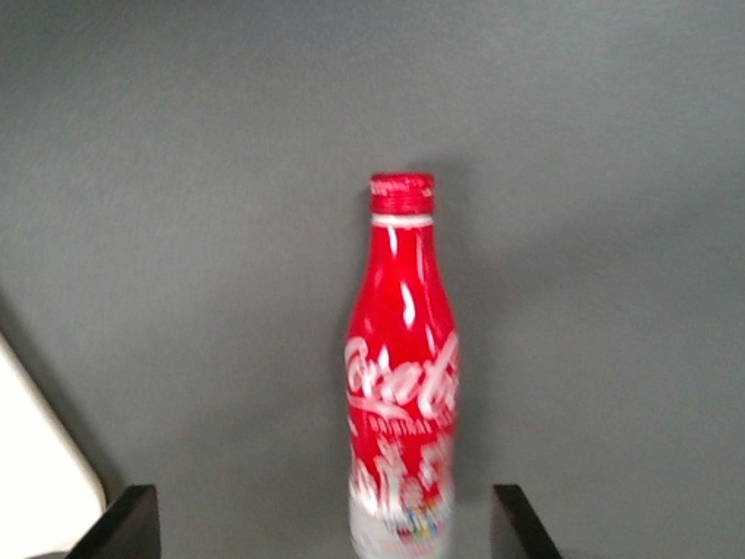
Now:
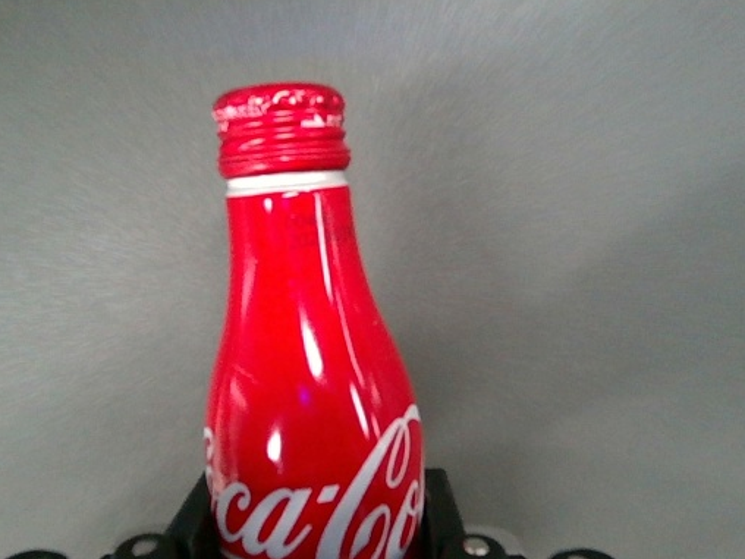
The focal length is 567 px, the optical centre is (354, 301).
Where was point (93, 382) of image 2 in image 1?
[216, 300]
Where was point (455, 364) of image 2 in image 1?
[470, 312]
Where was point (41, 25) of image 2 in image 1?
[211, 49]
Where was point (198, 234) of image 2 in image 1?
[303, 204]
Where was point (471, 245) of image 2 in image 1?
[491, 231]
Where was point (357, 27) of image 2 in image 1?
[430, 73]
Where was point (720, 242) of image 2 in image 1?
[663, 247]
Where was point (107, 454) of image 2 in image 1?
[220, 352]
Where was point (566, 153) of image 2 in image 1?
[564, 174]
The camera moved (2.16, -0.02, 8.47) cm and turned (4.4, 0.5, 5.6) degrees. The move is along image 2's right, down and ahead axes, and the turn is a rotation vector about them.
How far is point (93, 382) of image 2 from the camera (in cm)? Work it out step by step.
Same point in image 1: (216, 300)
Lens distortion: small
Corrected for the turn = (216, 300) rotated by (-4.4, -0.5, -5.6) degrees = (213, 357)
Disparity in x = 213 - 93 = 120 px
Pixels from centre = 213 - 354 = -141 px
Depth = (focal length * move right - pixels from centre * move ahead) / disparity = (567 * 2.16 - (-141) * 8.47) / 120 = (1224.72 - (-1194.27)) / 120 = 2418.99 / 120 = 20.2 cm
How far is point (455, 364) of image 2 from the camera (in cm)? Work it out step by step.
Same point in image 1: (470, 312)
Lens distortion: small
Corrected for the turn = (470, 312) rotated by (-4.4, -0.5, -5.6) degrees = (468, 344)
Disparity in y = 344 - 364 = -20 px
Pixels from centre = 344 - 301 = 43 px
Depth = (focal length * move down - pixels from centre * move ahead) / disparity = (567 * (-0.02) - 43 * 8.47) / (-20) = (-11.34 - 364.21) / (-20) = -375.55 / (-20) = 18.8 cm
